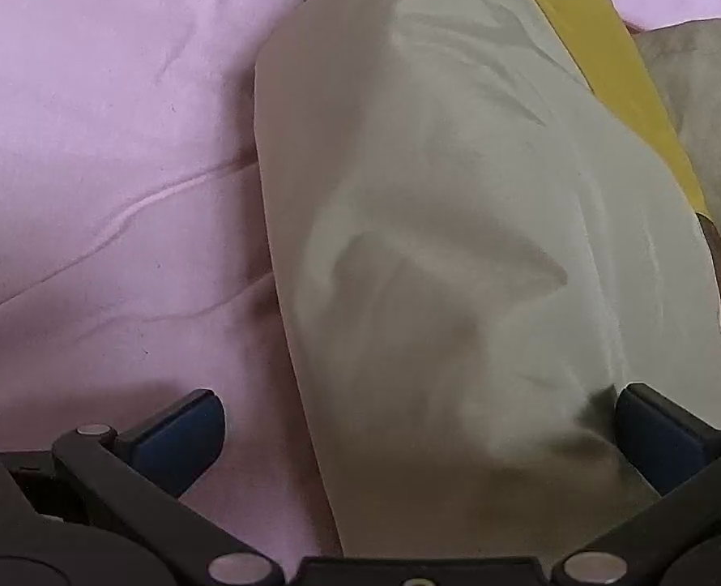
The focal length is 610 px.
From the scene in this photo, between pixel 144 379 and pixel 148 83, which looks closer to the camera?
pixel 144 379

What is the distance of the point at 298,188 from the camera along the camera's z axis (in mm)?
170

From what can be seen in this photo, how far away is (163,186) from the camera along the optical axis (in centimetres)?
20.6

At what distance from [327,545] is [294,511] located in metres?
0.013

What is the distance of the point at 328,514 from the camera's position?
16.5 centimetres

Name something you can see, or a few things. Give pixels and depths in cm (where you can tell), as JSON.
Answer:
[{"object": "pink bed sheet", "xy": [7, 54], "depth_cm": 18.6}, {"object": "mustard-yellow band", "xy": [574, 14]}, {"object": "beige garment", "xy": [454, 216]}]

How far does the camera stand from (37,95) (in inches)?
7.49

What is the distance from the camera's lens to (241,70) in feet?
0.770

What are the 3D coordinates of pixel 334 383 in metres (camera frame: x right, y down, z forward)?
(-0.006, 0.022, 0.150)

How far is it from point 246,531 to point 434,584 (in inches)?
4.12

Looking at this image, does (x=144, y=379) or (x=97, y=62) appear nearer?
(x=144, y=379)

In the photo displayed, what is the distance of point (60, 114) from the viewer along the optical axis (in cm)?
19.3

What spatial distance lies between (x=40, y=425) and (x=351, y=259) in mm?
95

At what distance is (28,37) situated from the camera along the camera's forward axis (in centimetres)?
19.1

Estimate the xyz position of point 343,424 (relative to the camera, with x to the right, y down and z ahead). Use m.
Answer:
(-0.004, 0.032, 0.147)

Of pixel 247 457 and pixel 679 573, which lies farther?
pixel 247 457

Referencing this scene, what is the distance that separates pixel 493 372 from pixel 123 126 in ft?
0.521

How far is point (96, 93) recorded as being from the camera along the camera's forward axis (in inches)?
7.97
